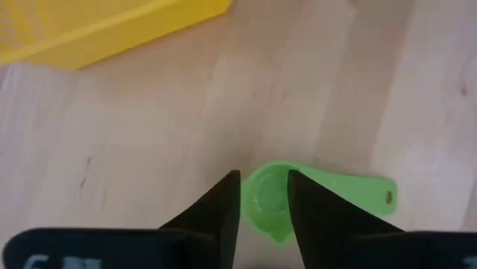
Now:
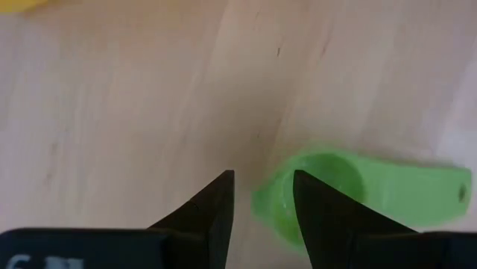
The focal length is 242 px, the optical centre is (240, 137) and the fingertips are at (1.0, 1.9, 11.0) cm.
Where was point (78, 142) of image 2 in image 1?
[105, 159]
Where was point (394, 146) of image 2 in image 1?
[337, 160]
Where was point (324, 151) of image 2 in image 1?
[285, 164]
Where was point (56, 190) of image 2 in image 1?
[84, 197]
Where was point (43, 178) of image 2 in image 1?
[75, 187]
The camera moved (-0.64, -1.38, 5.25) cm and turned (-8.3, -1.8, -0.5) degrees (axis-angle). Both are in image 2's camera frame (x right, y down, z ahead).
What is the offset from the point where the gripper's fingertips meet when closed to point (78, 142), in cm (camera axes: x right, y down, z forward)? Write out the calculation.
Same point in image 1: (105, 159)
Lens distortion: small
Corrected for the turn = (105, 159) rotated by (8.3, 1.8, 0.5) degrees = (115, 123)
Disparity in x = 115 − 78 = 37 px
Pixels from centre = 115 − 240 = -125 px
Depth = (focal length × move right − pixels from centre × move ahead) / disparity = (242 × (-0.64) − (-125) × 5.25) / 37 = (-154.88 − (-656.25)) / 37 = 501.37 / 37 = 13.6 cm
Right of the camera = (x − centre x) × depth / focal length = (78 − 240) × 13.6 / 242 = -9.1 cm
Down from the camera = (y − centre y) × depth / focal length = (142 − 137) × 13.6 / 242 = 0.3 cm
From the fingertips = (right, down, depth) − fingertips = (-9.1, 0.3, 13.6) − (1.0, 1.9, 11.0) = (-10.1, -1.6, 2.6) cm
If I closed now, would that point be between the fingertips? no
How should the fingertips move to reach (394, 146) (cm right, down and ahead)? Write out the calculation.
Same point in image 1: (337, 160)
Lens distortion: small
Corrected for the turn = (337, 160) rotated by (8.3, 1.8, 0.5) degrees = (346, 126)
Disparity in x = 346 − 394 = -48 px
Pixels from centre = 346 − 240 = 106 px
Depth = (focal length × move right − pixels from centre × move ahead) / disparity = (242 × (-0.64) − 106 × 5.25) / (-48) = (-154.88 − 556.5) / (-48) = -711.38 / (-48) = 14.8 cm
Right of the camera = (x − centre x) × depth / focal length = (394 − 240) × 14.8 / 242 = 9.4 cm
Down from the camera = (y − centre y) × depth / focal length = (146 − 137) × 14.8 / 242 = 0.6 cm
From the fingertips = (right, down, depth) − fingertips = (9.4, 0.6, 14.8) − (1.0, 1.9, 11.0) = (8.4, -1.3, 3.8) cm
If I closed now, would that point be between the fingertips? no
